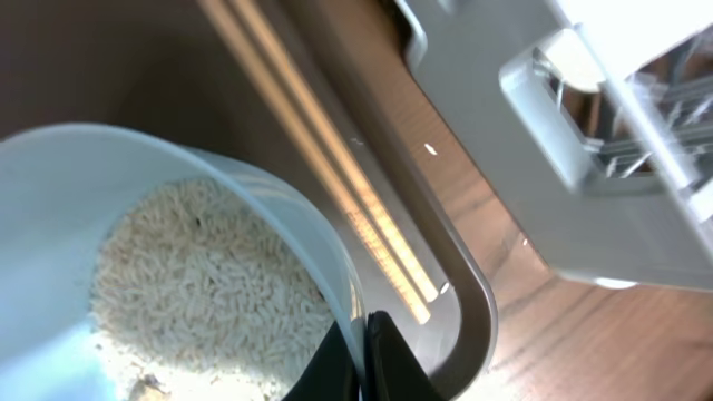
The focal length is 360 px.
[INFO] point (682, 369) or point (500, 82) nearer camera: point (500, 82)
[INFO] point (492, 195) or point (57, 168) nearer camera: point (57, 168)
[INFO] point (259, 235) or point (471, 219) nearer camera: point (259, 235)
[INFO] sensor-to-point (432, 217) distance: 8 inches
